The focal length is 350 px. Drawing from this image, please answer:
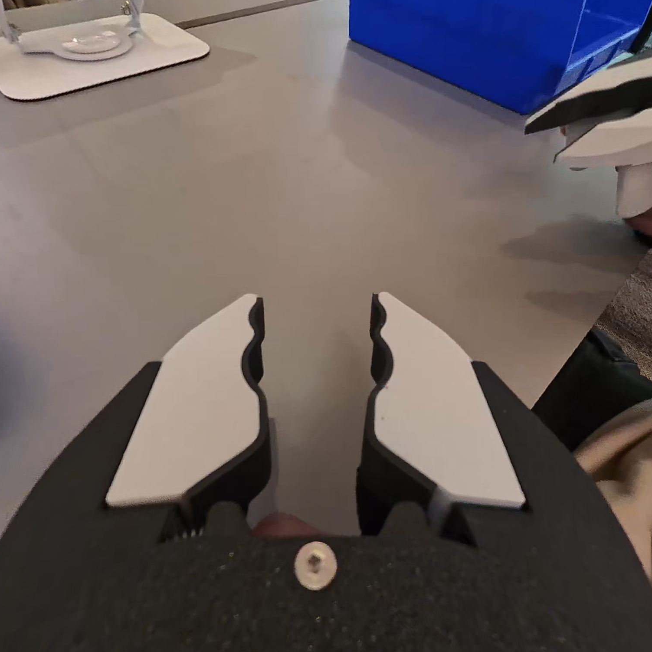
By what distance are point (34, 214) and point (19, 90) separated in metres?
0.20

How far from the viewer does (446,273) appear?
242 millimetres

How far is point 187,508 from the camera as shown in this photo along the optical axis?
2.42 inches

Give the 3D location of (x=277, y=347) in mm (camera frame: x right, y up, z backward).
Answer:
(-28, -13, -200)

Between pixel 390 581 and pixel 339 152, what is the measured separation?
331 millimetres

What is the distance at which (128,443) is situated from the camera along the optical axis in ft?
0.23

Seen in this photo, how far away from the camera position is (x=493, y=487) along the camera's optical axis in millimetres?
64

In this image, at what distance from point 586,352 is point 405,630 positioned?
0.42m

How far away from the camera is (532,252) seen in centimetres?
25.9

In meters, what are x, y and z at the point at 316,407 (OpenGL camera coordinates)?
(-0.005, -0.043, -0.182)

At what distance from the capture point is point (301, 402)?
18.3cm

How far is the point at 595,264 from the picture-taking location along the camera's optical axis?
0.26 meters

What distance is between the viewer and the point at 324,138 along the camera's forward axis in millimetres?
329

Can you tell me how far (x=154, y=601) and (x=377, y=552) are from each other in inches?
1.19

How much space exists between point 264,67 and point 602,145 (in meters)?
0.38

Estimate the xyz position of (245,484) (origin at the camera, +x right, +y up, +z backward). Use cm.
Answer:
(-1.6, -3.2, -7.1)

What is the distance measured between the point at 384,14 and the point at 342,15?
0.15 metres

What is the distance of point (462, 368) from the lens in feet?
0.30
